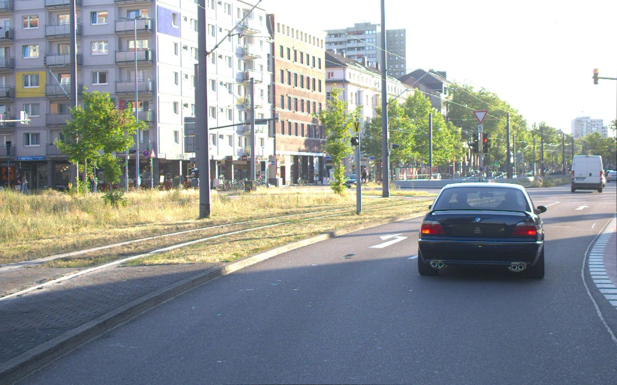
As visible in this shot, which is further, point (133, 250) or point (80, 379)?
point (133, 250)

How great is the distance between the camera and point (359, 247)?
2282 cm

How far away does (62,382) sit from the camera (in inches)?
317

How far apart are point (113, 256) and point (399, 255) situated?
5318 mm

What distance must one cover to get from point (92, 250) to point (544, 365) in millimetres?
14318

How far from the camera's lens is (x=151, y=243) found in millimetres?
24048

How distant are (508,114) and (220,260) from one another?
4198 centimetres

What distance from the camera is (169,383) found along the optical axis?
8100 mm

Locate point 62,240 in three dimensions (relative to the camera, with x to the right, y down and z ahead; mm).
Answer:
(-5558, 1174, 25084)

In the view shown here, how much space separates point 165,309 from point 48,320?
162 cm

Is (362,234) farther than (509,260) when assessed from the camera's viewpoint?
Yes

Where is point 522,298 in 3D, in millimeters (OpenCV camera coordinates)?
(2733, 1386, 13954)

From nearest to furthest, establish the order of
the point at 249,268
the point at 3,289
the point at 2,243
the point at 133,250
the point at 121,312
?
the point at 121,312, the point at 3,289, the point at 249,268, the point at 133,250, the point at 2,243

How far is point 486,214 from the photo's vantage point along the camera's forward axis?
48.9 ft

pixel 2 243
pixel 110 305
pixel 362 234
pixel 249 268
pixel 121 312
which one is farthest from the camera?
pixel 362 234

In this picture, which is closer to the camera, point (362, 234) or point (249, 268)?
point (249, 268)

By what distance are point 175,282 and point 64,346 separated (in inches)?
211

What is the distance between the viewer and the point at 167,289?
13.5 metres

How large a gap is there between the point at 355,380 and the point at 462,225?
695 centimetres

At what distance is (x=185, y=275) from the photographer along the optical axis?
15.7 metres

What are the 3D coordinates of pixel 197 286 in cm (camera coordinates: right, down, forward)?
(-140, 124, 1408)

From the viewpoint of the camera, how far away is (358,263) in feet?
62.5

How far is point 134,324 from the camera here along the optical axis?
1099 centimetres
